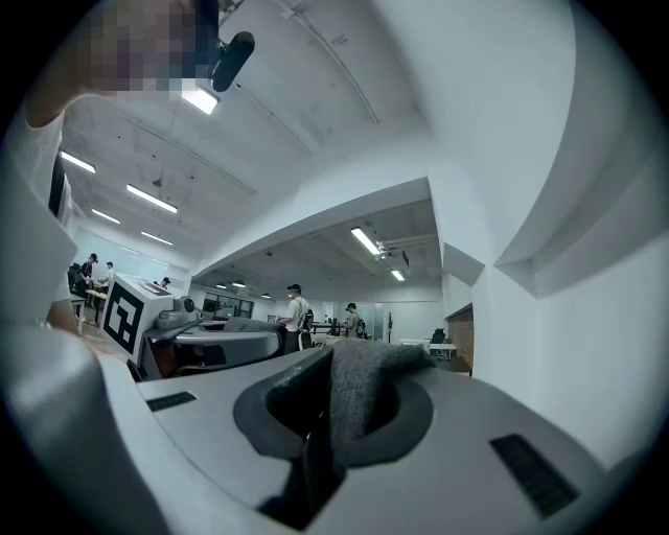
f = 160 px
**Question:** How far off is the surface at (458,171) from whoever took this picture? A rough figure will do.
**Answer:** 26 in, roughly.

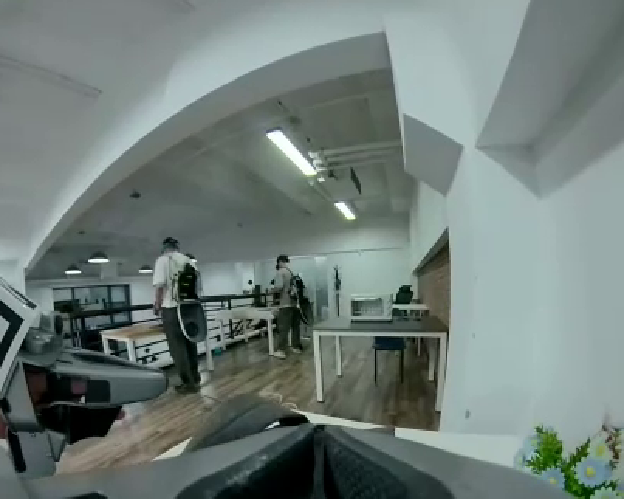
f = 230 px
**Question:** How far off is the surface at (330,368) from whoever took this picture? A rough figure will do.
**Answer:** 125 in, roughly.

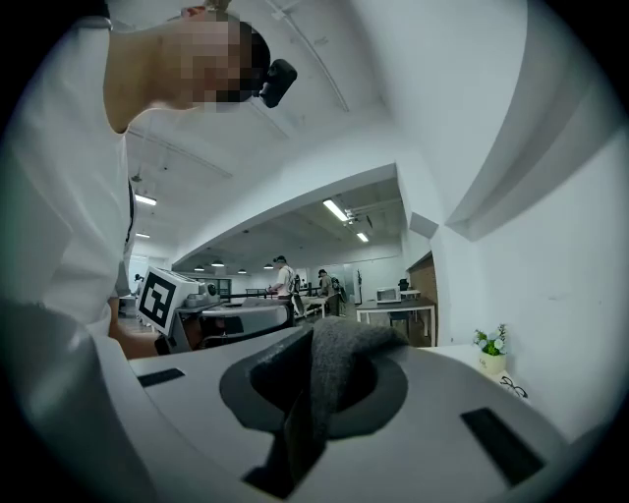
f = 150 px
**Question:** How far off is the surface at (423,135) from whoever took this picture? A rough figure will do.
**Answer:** 25 in, roughly.

